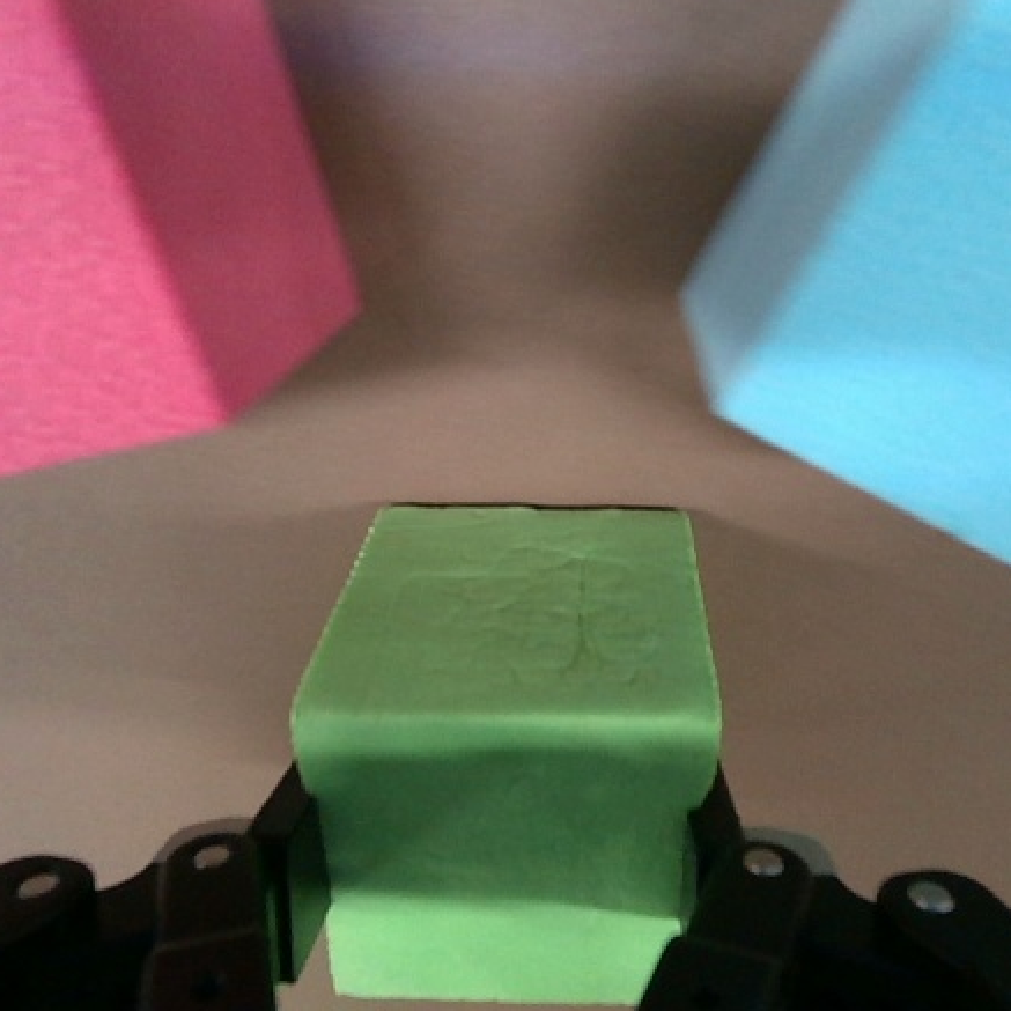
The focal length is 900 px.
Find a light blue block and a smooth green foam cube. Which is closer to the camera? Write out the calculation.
Light blue block: at (993, 283), depth ~ 9.4 cm
Smooth green foam cube: at (505, 711), depth ~ 12.4 cm
Compare the depths: 9.4 < 12.4
Closer to the camera: light blue block
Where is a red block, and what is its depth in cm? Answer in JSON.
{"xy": [84, 253], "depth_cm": 9.9}
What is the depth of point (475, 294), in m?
0.159
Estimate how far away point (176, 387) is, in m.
0.105
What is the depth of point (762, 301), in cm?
10.5
